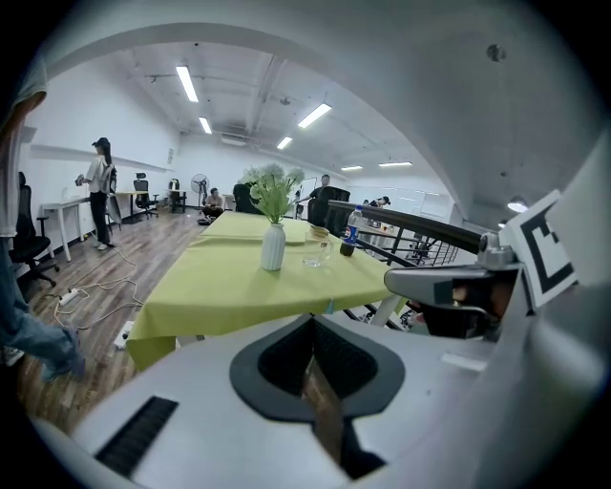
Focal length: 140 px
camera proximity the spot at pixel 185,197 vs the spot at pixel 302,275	The spot at pixel 302,275.
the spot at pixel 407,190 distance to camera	14.3 feet.
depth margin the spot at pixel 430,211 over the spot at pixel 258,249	10.9 feet.
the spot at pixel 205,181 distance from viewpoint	14.1 feet.
